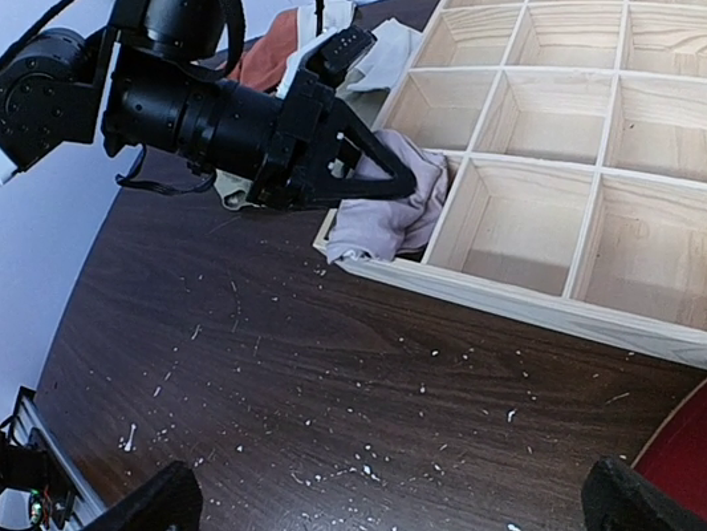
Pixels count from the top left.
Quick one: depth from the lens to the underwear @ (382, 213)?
The underwear @ (382, 213) sits about 288 millimeters away.

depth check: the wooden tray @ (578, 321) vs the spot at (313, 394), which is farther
It's the spot at (313, 394).

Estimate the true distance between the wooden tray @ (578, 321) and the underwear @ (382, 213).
They're about 139 millimeters apart.

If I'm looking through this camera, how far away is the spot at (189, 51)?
Close to 223 millimeters.

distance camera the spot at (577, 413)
Roughly 223 millimeters from the viewpoint.

